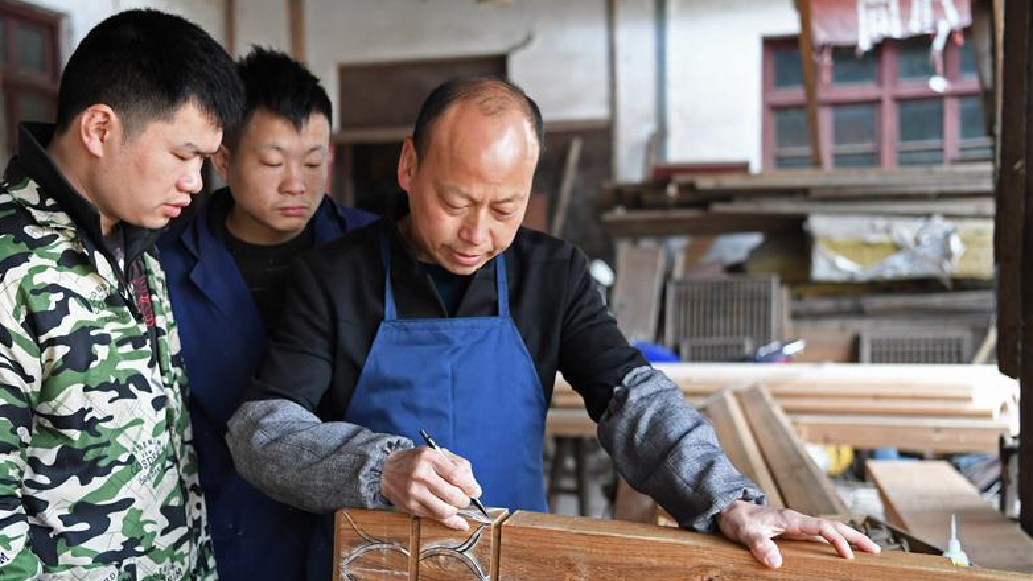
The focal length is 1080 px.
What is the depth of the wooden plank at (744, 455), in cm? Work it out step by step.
Edge pixels: (716, 392), (774, 507)
Physical size: about 37.8 cm
Size in pixels = sqrt((774 - 716)^2 + (507 - 392)^2) = 129 px
Depth = focal length * physical size / size in pixels = 1080 * 37.8 / 129 = 316.5 cm
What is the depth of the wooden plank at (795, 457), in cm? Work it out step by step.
Edge pixels: (749, 386), (842, 521)
Physical size: about 41.8 cm
Size in pixels = sqrt((842 - 749)^2 + (521 - 386)^2) = 164 px
Depth = focal length * physical size / size in pixels = 1080 * 41.8 / 164 = 275.3 cm
